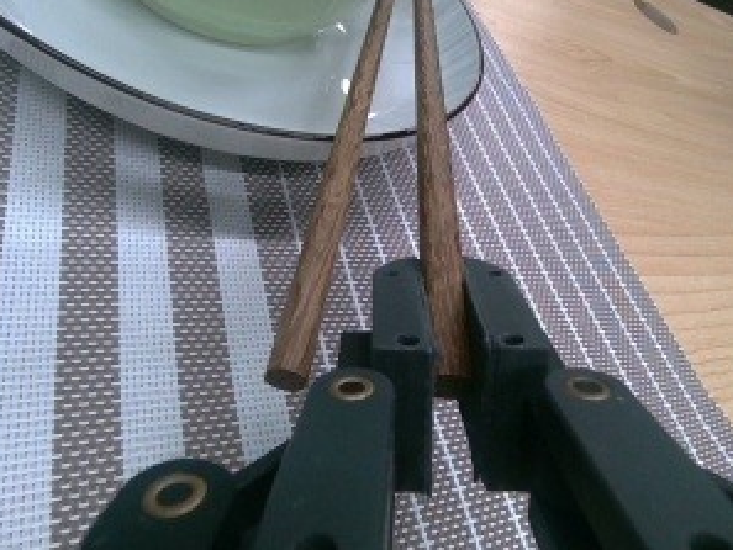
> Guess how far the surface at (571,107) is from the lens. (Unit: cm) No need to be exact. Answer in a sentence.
The distance between the lens and the surface at (571,107) is 28 centimetres.
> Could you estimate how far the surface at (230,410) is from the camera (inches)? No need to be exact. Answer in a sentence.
Looking through the camera, the surface at (230,410) is about 5 inches away.
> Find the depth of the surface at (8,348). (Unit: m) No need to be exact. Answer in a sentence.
Along the camera's viewing axis, the surface at (8,348) is 0.11 metres out.
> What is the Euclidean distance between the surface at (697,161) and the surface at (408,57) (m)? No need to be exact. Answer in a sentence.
The distance of the surface at (697,161) from the surface at (408,57) is about 0.20 metres.
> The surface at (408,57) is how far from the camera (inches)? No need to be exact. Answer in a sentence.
The distance from the camera to the surface at (408,57) is 8 inches.
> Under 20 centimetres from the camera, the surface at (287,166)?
yep
